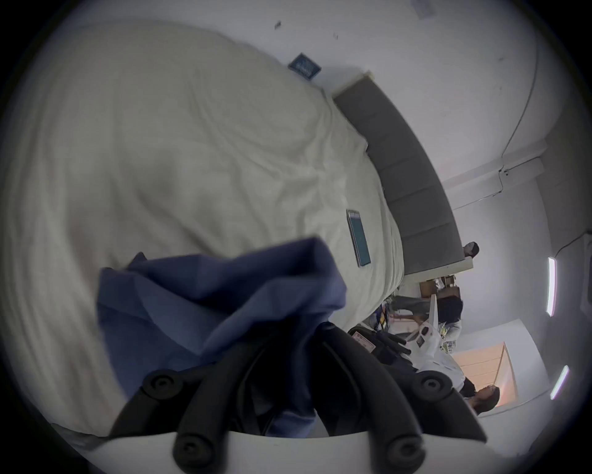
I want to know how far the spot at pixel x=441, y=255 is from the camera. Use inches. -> 21.3 inches
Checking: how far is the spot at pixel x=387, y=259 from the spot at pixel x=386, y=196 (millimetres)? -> 289 millimetres
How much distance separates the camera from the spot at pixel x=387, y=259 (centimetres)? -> 58.6 centimetres
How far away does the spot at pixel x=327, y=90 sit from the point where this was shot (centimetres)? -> 87.3 centimetres
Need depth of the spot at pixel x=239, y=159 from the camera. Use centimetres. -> 26.6 centimetres
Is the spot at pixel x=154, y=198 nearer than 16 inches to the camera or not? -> yes
